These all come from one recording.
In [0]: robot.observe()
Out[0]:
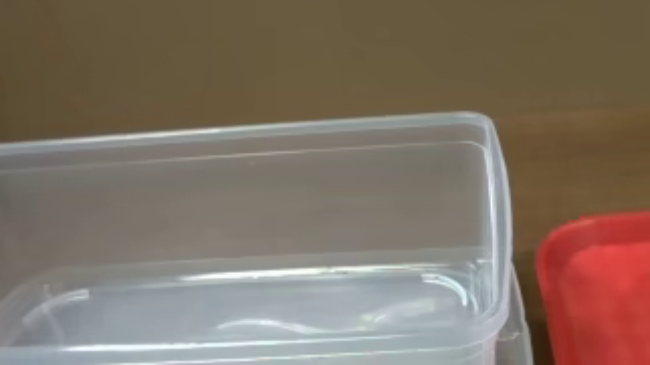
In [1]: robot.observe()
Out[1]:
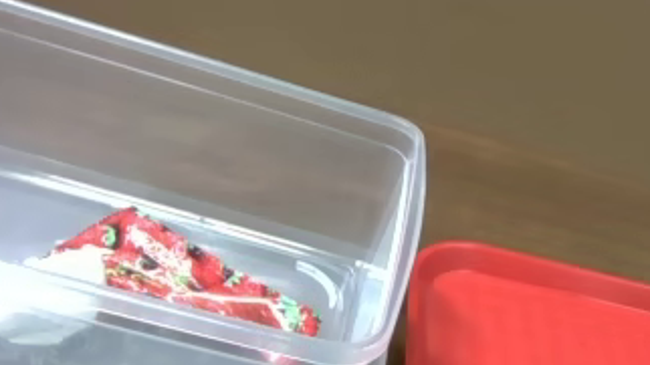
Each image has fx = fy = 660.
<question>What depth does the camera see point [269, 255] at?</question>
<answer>391 mm.</answer>
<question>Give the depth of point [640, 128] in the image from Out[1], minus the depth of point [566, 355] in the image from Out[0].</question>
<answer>280 mm.</answer>
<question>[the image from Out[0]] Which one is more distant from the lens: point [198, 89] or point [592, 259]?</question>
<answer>Point [198, 89].</answer>
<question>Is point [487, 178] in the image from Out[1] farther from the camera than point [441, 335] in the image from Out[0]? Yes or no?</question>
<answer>Yes.</answer>
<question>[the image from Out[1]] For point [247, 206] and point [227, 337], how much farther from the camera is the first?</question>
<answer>204 mm.</answer>
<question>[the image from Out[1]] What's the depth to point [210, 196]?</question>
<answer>405 mm.</answer>
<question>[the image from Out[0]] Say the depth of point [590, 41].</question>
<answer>545 mm.</answer>
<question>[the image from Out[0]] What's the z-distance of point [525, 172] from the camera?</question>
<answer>498 mm.</answer>
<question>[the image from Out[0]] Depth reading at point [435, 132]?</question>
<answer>346 mm.</answer>
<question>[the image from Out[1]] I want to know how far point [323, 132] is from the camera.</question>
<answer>357 mm.</answer>
